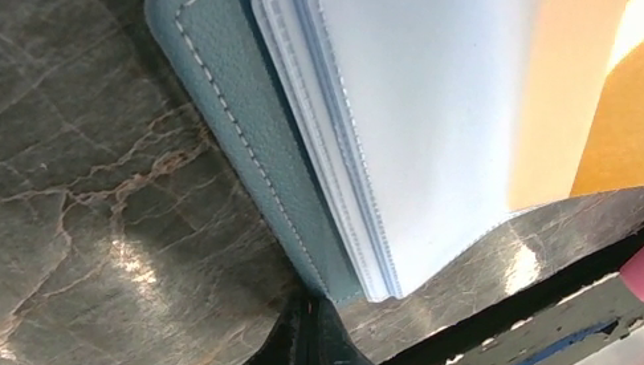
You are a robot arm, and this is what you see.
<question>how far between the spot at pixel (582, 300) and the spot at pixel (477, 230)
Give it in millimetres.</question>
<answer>152 mm</answer>
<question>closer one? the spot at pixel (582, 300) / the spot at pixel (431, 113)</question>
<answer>The spot at pixel (431, 113)</answer>
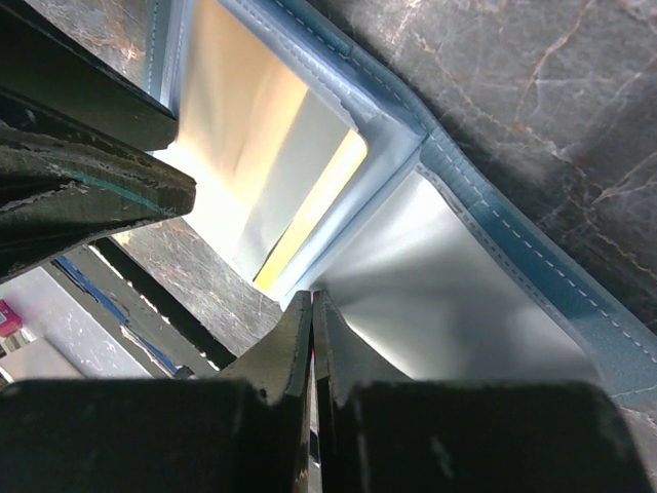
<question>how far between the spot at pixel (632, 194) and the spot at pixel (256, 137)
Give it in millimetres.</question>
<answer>87 mm</answer>
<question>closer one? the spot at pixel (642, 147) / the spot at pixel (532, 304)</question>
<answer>The spot at pixel (642, 147)</answer>
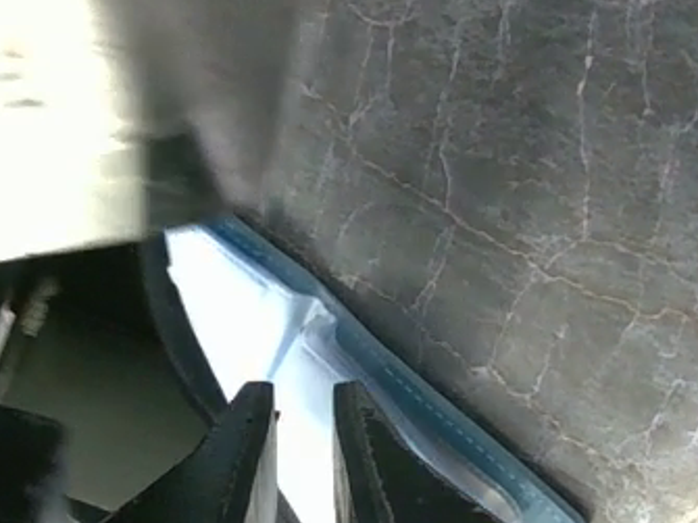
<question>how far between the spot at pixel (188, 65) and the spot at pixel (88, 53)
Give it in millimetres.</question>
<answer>7 mm</answer>
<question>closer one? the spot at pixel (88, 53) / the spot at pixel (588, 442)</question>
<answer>The spot at pixel (88, 53)</answer>
